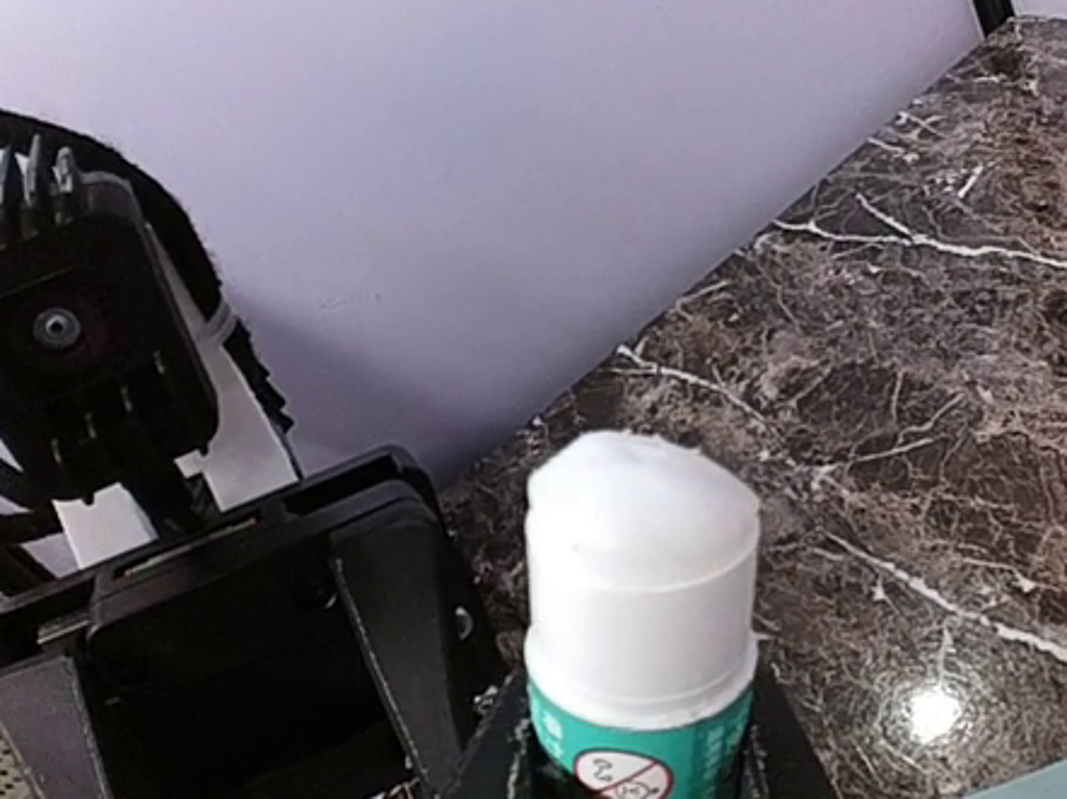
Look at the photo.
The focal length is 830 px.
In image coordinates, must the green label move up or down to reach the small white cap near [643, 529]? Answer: Up.
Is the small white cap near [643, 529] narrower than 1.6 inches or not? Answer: Yes.
